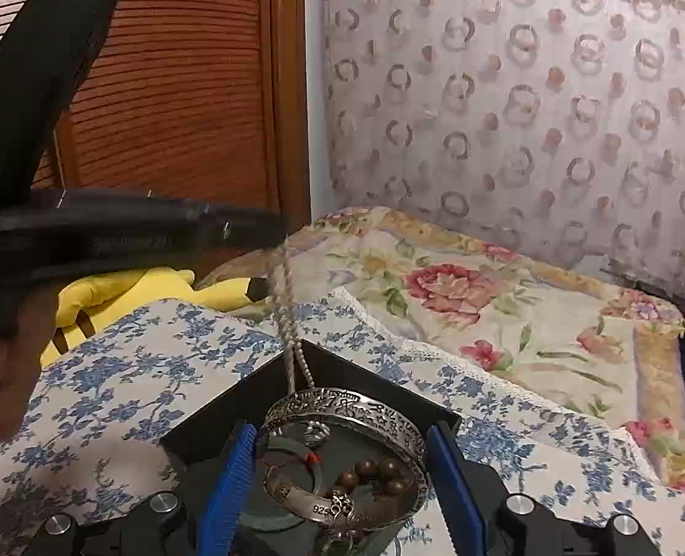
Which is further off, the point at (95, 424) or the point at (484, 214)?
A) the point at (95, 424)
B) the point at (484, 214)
B) the point at (484, 214)
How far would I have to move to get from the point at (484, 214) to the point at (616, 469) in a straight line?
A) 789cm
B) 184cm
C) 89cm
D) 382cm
B) 184cm
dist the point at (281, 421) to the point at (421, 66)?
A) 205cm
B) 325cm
A) 205cm
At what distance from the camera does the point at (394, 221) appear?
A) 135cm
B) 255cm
A) 135cm
